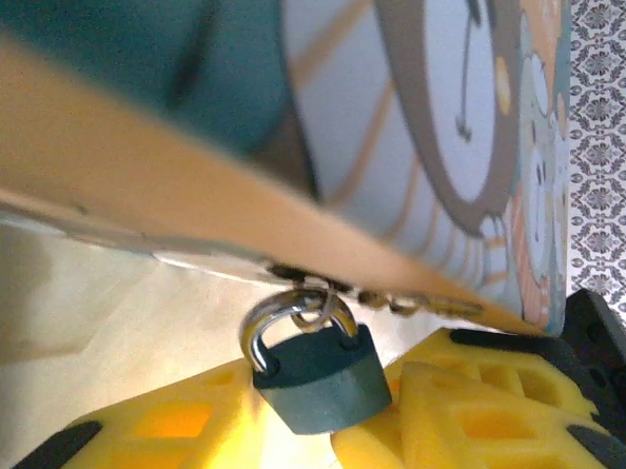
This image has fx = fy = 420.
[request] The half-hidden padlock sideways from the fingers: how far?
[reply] 0.2 cm to the left.
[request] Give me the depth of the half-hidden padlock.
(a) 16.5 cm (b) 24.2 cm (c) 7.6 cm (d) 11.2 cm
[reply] c
